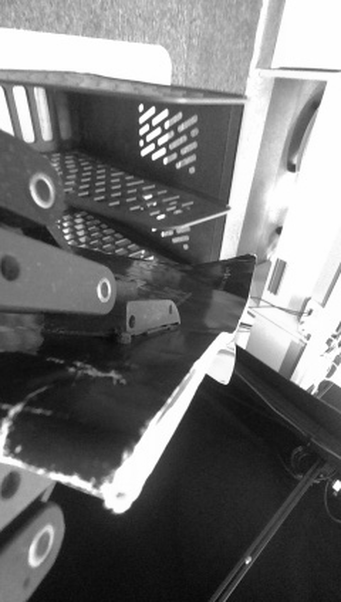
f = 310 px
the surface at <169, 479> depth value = 1449 millimetres
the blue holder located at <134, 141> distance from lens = 334 millimetres
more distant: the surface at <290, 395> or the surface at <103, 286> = the surface at <290, 395>
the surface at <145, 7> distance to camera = 948 millimetres
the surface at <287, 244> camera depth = 1604 millimetres
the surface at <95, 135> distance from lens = 385 millimetres
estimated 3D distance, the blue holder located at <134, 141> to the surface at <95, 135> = 82 millimetres
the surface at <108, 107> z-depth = 346 millimetres
